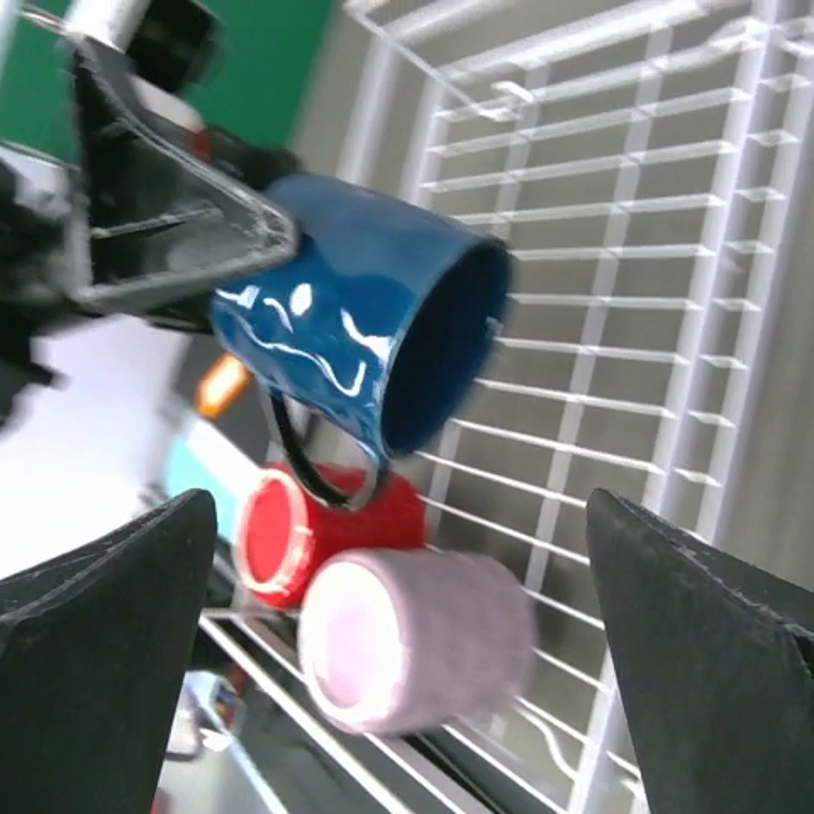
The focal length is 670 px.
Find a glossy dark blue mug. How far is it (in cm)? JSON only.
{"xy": [373, 329], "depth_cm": 20.1}
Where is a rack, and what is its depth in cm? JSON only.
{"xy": [626, 143], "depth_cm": 41.0}
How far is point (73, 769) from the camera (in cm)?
8.6
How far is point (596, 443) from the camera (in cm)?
38.4
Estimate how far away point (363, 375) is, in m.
0.206
